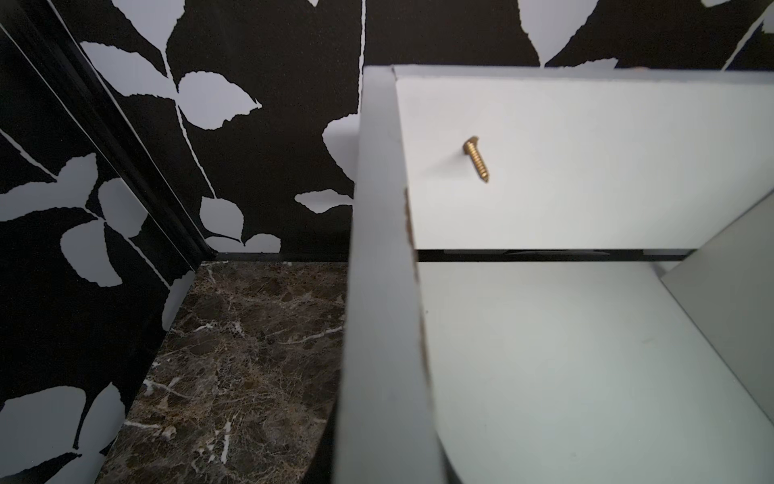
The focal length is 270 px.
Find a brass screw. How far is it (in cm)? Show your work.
Pixel: (477, 159)
Endpoints: (469, 139), (481, 180)
Size in pixels = √((481 - 469)² + (180 - 139)²) = 43 px
Real size ≈ 1.6 cm
Depth = focal length × real size / size in pixels = 270 × 1.6 / 43 = 10.0 cm
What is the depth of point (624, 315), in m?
0.152
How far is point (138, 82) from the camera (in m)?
0.310
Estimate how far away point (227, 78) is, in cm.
30.7
